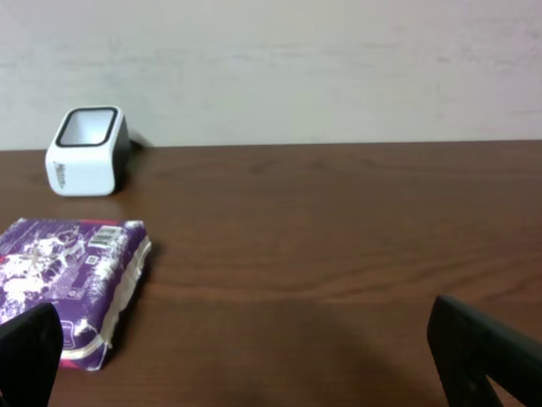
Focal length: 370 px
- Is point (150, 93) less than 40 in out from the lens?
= Yep.
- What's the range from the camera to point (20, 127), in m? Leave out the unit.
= 0.568
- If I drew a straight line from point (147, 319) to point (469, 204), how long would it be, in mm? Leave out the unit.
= 383
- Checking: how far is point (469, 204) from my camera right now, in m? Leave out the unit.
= 0.454
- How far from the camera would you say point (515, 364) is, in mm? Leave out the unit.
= 73
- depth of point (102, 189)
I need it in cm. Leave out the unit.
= 45.6
